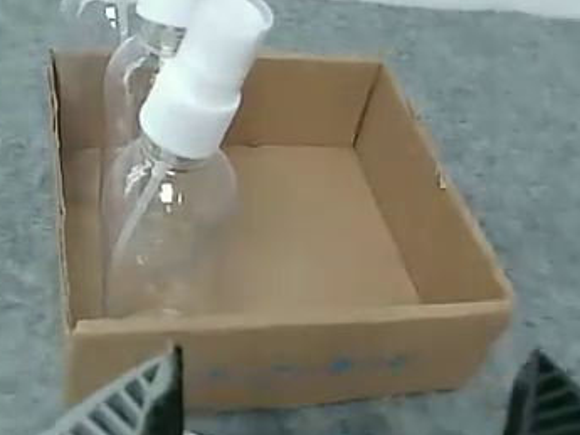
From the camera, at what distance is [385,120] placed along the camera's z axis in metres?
0.372

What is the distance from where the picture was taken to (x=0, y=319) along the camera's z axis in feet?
0.888

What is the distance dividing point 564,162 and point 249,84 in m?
0.173

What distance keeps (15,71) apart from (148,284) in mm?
182

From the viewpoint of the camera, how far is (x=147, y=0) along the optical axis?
23.4cm

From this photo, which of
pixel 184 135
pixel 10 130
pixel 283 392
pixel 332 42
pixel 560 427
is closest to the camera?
pixel 560 427

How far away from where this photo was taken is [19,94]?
360mm

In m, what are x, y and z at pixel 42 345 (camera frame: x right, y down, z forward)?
(-0.088, 0.045, 0.266)

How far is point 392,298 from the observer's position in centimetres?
31.2

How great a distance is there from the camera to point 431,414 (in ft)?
0.904

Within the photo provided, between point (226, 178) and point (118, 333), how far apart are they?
56 millimetres

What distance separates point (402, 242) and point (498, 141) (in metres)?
0.108

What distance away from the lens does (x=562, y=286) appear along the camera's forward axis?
0.337 m

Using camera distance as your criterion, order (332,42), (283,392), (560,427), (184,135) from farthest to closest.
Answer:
(332,42) > (283,392) > (184,135) > (560,427)

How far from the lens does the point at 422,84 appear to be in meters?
0.432

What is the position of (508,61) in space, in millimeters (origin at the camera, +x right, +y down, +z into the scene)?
(132, -95, 469)

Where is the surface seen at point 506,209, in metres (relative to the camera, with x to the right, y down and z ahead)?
(0.104, -0.004, 0.368)

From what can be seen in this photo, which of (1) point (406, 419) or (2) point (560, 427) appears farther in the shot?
(1) point (406, 419)

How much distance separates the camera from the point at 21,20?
0.401 meters

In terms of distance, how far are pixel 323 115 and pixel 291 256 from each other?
94 millimetres

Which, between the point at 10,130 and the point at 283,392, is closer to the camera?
the point at 283,392

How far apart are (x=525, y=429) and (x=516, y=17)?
452 millimetres

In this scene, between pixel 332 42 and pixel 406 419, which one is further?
pixel 332 42
